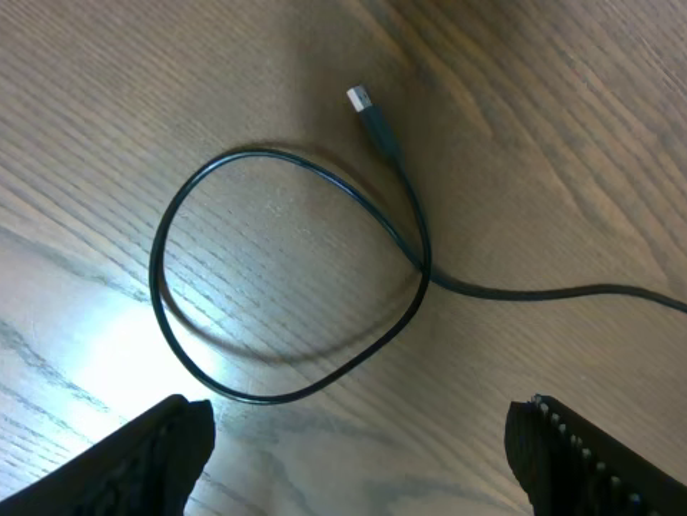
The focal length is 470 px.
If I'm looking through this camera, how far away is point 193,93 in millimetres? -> 240
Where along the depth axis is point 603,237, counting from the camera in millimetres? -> 287
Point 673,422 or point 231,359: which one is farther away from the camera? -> point 673,422
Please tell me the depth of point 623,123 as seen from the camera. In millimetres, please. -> 279
